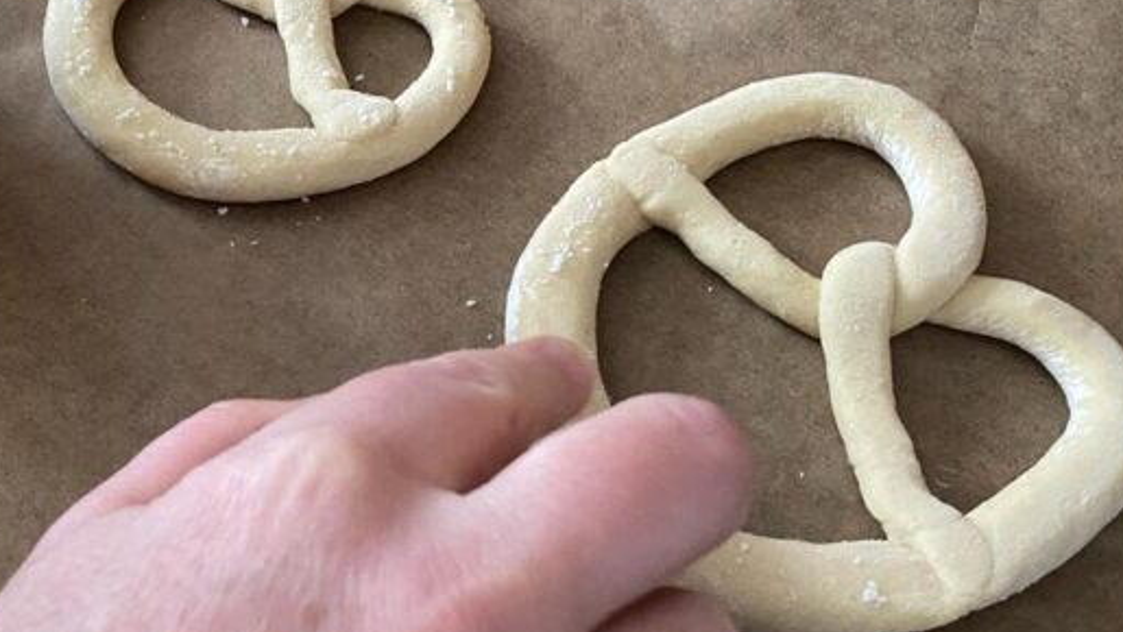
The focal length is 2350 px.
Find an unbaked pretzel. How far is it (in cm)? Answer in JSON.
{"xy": [858, 358], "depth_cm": 53.6}
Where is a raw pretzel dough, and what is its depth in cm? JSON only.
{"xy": [275, 1], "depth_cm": 61.7}
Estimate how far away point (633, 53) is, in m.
0.604
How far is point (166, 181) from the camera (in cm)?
58.5
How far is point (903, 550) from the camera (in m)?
0.512
